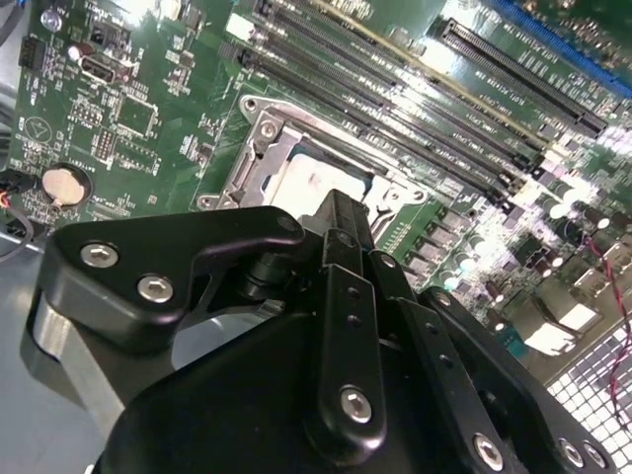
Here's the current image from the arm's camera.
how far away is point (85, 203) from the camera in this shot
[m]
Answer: 0.21 metres
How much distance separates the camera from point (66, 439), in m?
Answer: 0.28 metres
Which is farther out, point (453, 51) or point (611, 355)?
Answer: Point (611, 355)
